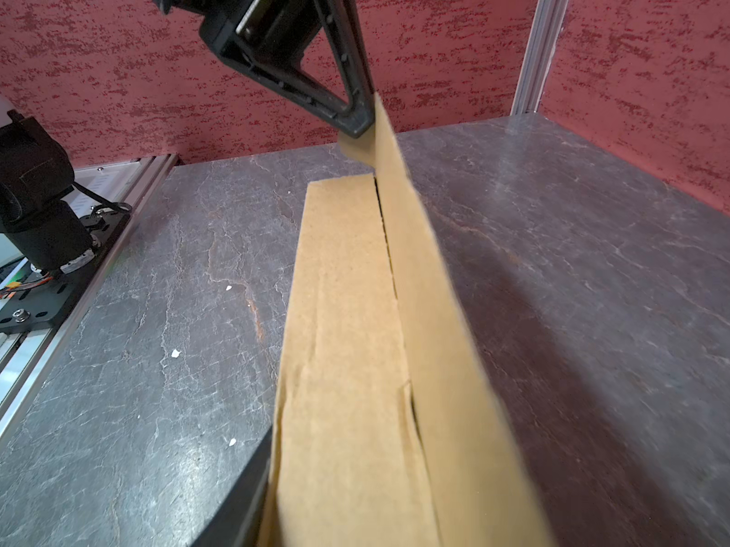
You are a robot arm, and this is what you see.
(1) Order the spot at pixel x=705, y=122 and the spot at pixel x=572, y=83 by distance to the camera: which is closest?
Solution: The spot at pixel x=705, y=122.
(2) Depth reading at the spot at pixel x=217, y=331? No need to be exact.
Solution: 28 cm.
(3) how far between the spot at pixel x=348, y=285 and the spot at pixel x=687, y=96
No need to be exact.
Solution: 55 cm.
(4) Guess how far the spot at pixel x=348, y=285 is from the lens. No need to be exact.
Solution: 11 cm.
